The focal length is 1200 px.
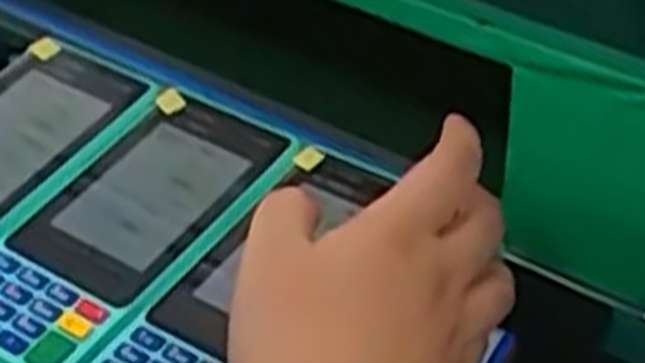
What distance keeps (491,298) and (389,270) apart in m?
0.054

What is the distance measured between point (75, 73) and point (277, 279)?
0.209m

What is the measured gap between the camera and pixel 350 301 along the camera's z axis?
38.4 centimetres

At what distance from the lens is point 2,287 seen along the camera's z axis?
1.566 ft

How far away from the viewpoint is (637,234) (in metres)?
0.510

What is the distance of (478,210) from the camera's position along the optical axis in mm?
437

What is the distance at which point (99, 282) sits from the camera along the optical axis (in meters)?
0.467

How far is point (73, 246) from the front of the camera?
483 millimetres

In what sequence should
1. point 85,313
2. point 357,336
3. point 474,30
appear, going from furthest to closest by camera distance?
point 474,30 → point 85,313 → point 357,336

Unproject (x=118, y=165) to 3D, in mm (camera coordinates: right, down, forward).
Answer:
(-84, -6, 522)

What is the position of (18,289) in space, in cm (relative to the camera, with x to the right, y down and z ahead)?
(-11.3, 4.1, 47.4)

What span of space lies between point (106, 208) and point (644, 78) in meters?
0.223

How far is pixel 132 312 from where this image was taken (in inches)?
17.72

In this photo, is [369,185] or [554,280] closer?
[369,185]

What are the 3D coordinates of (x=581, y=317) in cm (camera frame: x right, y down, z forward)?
(11.3, 5.9, 51.4)

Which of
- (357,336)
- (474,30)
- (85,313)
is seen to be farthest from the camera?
(474,30)

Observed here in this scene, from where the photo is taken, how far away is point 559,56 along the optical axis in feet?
1.639

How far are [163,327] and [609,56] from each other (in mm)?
207

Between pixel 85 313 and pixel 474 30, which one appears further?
pixel 474 30

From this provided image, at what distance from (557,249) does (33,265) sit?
8.89 inches

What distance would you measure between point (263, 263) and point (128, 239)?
109mm

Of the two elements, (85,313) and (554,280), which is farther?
(554,280)

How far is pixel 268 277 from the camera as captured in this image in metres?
0.388
